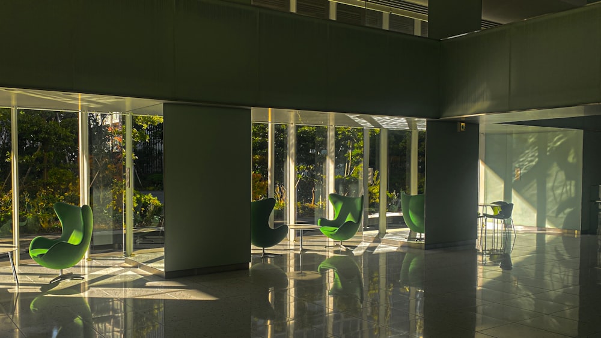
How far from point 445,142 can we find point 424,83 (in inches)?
56.3

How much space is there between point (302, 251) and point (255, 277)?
263cm

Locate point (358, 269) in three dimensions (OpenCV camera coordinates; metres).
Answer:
(0.95, 1.66, 8.64)

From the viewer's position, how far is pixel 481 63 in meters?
9.80

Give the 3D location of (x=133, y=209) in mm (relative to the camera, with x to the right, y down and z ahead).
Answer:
(-2786, 673, 8773)

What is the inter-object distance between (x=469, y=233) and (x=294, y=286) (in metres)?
5.61

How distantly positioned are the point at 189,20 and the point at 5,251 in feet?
13.5

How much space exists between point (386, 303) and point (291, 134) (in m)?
6.25

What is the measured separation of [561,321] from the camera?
570 cm

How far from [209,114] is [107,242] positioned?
3.15 meters

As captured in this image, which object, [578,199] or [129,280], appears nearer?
[129,280]

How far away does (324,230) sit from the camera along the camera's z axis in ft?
35.8

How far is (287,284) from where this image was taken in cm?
752

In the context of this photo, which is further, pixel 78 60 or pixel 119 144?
pixel 119 144

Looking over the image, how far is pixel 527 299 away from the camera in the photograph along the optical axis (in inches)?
264

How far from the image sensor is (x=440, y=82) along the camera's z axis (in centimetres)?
1073

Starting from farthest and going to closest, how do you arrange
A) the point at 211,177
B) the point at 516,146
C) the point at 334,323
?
1. the point at 516,146
2. the point at 211,177
3. the point at 334,323

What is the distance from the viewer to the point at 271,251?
10.4 meters

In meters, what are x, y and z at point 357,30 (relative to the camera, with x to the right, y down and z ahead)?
(1.03, -2.51, 9.55)

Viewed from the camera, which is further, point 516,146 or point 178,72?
point 516,146

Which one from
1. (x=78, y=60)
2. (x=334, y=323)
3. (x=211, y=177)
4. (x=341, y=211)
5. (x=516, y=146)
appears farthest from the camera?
(x=516, y=146)

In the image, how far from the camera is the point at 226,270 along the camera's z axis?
841 cm

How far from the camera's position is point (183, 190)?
312 inches
